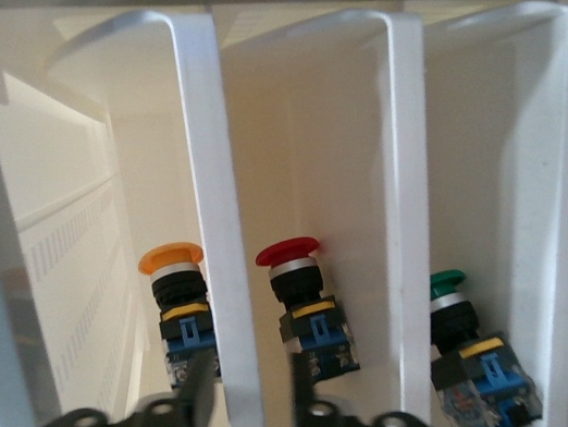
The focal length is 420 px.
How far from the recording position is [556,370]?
0.584ft

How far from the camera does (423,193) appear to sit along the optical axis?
14.6 cm

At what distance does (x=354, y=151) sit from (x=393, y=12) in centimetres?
5.7

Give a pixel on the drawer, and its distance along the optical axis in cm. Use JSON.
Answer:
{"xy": [245, 294], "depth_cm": 12.7}

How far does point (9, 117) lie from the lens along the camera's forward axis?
5.84 inches

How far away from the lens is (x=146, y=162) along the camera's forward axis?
1.328 feet

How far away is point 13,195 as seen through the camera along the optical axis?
0.14 m

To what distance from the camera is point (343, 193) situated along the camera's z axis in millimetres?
199

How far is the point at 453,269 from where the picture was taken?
0.757ft

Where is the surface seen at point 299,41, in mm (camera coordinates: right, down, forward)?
(6, -62, 155)

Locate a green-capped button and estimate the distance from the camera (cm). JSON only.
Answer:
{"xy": [449, 294], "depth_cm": 21.6}

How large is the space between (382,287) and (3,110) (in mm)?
153

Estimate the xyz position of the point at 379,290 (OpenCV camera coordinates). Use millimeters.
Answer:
(39, 32, 172)

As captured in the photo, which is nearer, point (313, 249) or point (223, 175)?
point (223, 175)

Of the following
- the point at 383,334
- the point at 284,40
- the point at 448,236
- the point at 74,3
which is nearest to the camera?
the point at 74,3

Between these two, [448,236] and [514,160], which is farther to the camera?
[448,236]

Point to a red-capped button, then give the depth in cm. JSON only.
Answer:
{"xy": [288, 266], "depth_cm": 24.1}

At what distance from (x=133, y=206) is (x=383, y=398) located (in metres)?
0.31

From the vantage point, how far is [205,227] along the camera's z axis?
0.399 ft
